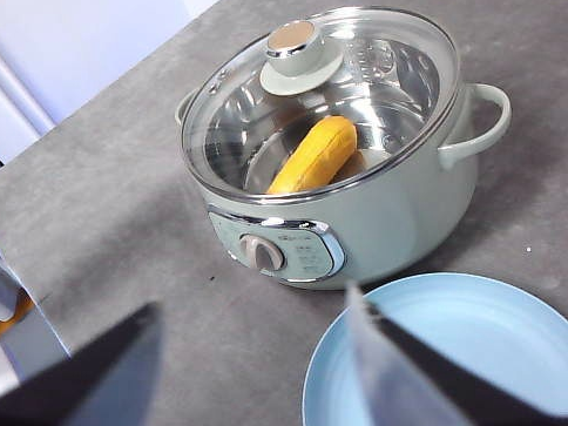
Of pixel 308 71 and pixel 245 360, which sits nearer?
pixel 308 71

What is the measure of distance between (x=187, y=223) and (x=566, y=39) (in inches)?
18.11

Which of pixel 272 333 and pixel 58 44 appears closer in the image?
pixel 272 333

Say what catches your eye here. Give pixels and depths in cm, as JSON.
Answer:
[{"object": "yellow corn", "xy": [311, 155], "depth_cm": 47.7}, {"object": "empty light-blue plate", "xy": [497, 340], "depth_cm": 39.6}, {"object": "steamer", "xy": [390, 213], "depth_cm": 39.1}]

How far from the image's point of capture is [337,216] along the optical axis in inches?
15.09

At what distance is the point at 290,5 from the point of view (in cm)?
85.3

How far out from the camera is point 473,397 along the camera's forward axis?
0.286ft

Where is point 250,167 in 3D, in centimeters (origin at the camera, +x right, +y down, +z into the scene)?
(-3.3, -4.6, 52.6)

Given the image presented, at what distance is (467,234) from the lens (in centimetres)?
47.1

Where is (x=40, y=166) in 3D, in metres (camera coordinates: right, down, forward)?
(-0.367, -0.071, 0.785)

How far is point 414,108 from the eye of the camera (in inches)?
19.27

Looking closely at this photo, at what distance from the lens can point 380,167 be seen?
0.367 m

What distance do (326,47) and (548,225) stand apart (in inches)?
9.25

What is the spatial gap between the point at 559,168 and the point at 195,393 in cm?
37.6

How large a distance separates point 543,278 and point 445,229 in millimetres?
81

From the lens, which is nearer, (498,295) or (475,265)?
(498,295)

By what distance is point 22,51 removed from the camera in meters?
1.355

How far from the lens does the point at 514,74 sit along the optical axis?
0.580m
